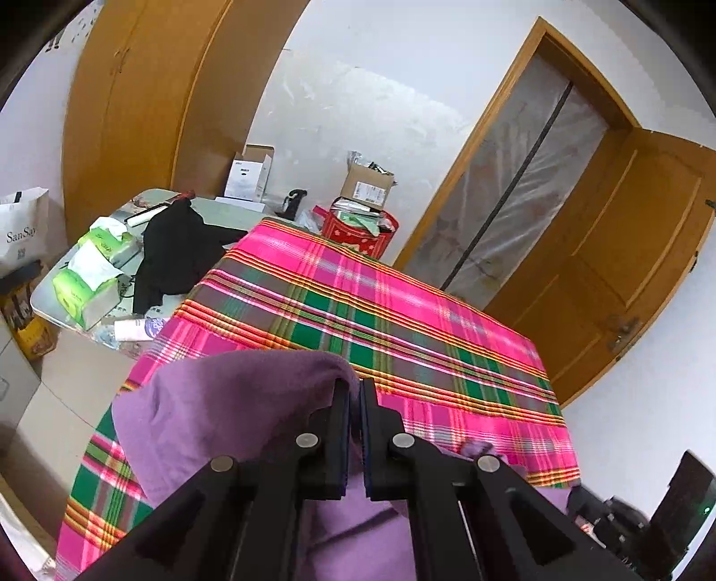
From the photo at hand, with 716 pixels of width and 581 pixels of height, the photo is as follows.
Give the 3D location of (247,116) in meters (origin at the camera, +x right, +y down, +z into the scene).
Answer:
(-0.475, -0.869, 0.909)

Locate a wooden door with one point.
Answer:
(627, 267)

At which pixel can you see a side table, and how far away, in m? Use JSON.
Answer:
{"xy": [215, 209], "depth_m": 0.691}

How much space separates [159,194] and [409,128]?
1.012m

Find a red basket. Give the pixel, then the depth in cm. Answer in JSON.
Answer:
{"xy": [358, 228], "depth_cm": 102.3}

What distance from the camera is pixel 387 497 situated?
62 millimetres

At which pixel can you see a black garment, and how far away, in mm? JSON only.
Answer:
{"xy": [178, 250], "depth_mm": 441}

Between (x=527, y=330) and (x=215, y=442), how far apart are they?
157.2cm

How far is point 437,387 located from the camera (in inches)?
14.94

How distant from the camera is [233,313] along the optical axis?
0.320 metres

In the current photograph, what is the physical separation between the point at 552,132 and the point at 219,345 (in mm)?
1857

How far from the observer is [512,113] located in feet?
3.369

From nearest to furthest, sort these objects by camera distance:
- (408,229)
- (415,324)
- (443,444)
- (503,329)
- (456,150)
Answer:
1. (443,444)
2. (415,324)
3. (503,329)
4. (456,150)
5. (408,229)

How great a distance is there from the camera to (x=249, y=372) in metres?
0.129

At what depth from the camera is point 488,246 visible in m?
1.574

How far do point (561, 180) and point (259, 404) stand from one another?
6.281ft

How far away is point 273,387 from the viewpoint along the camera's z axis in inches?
5.13

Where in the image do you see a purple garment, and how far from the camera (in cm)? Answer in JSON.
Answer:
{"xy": [215, 415], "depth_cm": 12.2}

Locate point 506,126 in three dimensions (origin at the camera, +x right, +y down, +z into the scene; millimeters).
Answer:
(831, -1034, 1085)

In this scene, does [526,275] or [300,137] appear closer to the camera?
[300,137]

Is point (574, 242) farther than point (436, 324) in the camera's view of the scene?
Yes

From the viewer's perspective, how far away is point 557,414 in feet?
1.541
